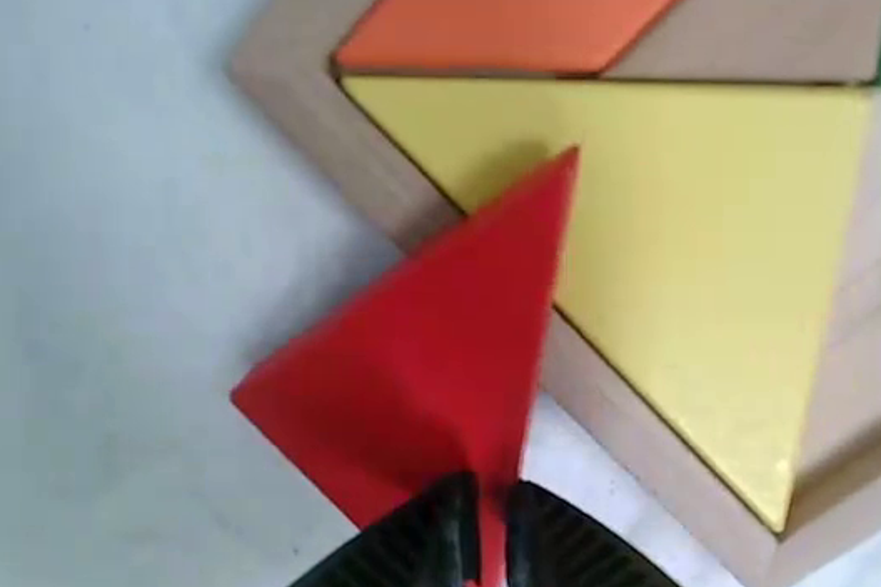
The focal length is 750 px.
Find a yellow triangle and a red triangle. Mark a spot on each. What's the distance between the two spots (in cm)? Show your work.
Yellow triangle: pixel (714, 190), depth ≈ 11.1 cm
Red triangle: pixel (407, 391), depth ≈ 12.7 cm
Gap across the image ≈ 5.6 cm
Depth gap = 12.7 - 11.1 = 1.6 cm
Total distance = √(gap across the image² + depth gap²) = √(5.6² + 1.6²) = 5.8 cm
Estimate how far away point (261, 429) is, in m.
0.132
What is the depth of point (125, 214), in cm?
11.8
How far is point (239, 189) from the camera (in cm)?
11.6
